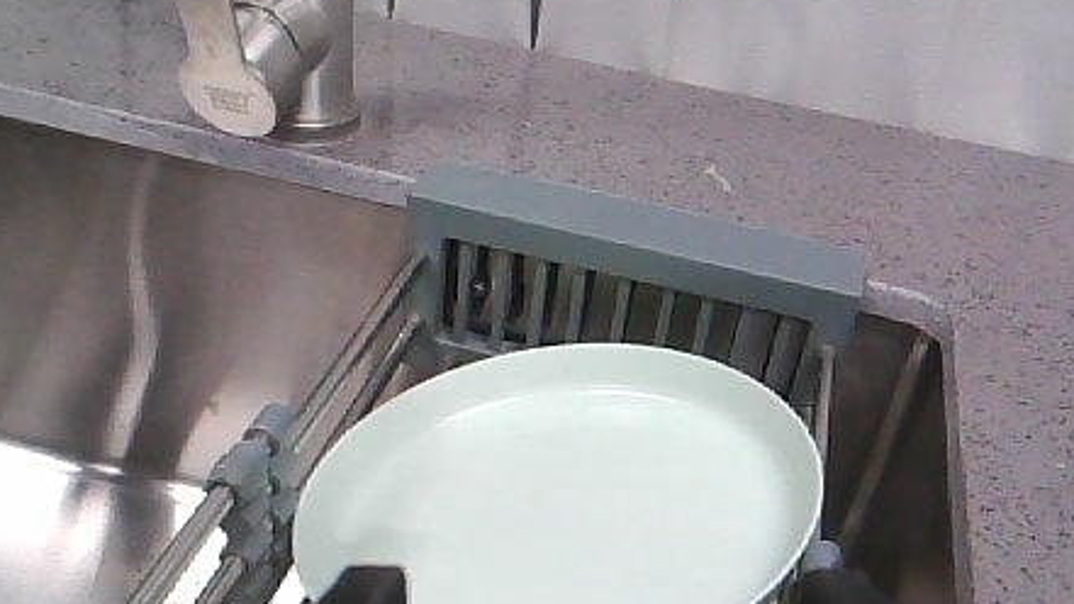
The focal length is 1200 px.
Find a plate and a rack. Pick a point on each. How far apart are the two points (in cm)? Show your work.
Plate: pixel (566, 515), depth ≈ 43.8 cm
Rack: pixel (636, 256), depth ≈ 50.1 cm
Difference across the image ≈ 10.3 cm
Depth difference = 50.1 − 43.8 = 6.3 cm
Total distance = √(difference across the image² + depth difference²) = √(10.3² + 6.3²) = 12.1 cm
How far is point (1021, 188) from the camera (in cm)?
60.4
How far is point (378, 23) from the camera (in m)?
0.67
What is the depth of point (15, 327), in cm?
59.0
